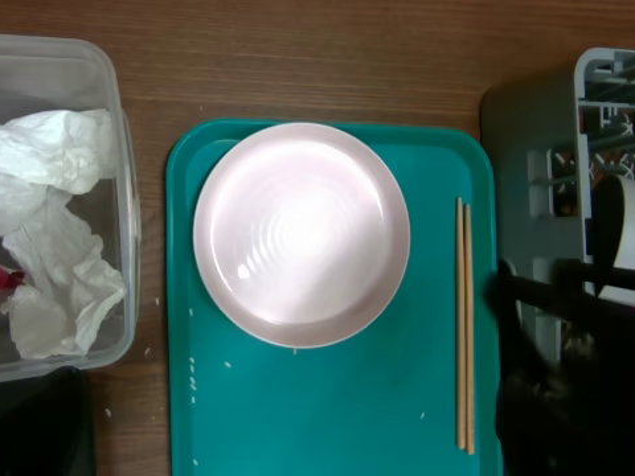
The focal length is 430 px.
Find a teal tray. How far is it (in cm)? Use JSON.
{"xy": [340, 409], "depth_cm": 38.3}
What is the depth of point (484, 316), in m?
0.417
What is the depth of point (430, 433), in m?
0.405
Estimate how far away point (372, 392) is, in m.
0.391
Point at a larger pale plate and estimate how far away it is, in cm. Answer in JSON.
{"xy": [302, 226], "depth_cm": 37.6}
